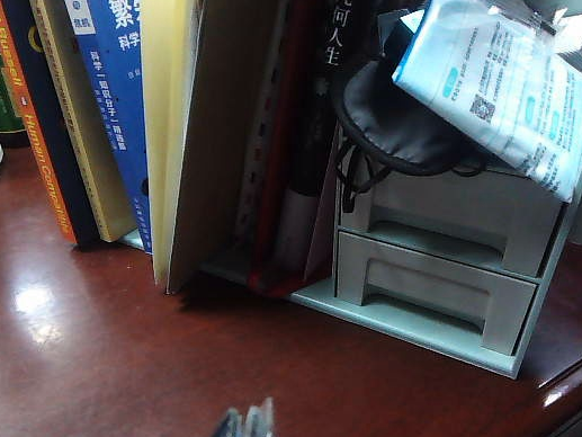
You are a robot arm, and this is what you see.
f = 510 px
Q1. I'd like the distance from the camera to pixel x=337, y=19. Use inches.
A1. The depth is 10.6 inches.

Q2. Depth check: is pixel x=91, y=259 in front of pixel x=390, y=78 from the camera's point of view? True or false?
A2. False

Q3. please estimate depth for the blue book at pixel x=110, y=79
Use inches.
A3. 13.1 inches.

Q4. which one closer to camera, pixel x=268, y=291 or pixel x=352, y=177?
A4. I'd say pixel x=352, y=177.

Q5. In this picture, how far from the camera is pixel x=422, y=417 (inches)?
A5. It's 11.4 inches away.

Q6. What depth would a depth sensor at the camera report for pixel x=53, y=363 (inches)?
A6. 12.8 inches, roughly.

